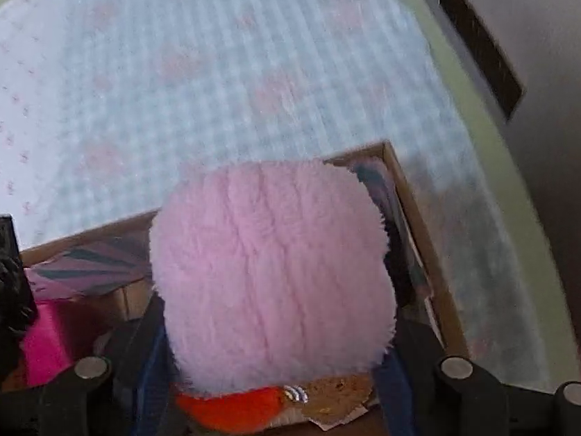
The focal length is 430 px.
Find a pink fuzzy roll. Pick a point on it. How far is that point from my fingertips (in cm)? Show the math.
Where the fingertips would meet: at (275, 288), depth: about 12.9 cm
Pink fuzzy roll: at (266, 257), depth: about 8.5 cm
Forward = object depth - fingertip depth = 8.5 - 12.9 = -4.4 cm
Right of the fingertips: about -0.2 cm
Down from the fingertips: about -1.9 cm
Straight-line distance = sqrt(forward^2 + right^2 + down^2) = sqrt((-4.4)^2 + (-0.2)^2 + (-1.9)^2) = 4.8 cm
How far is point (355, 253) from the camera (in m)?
0.088
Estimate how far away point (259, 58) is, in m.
0.372
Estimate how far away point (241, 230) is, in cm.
8.8
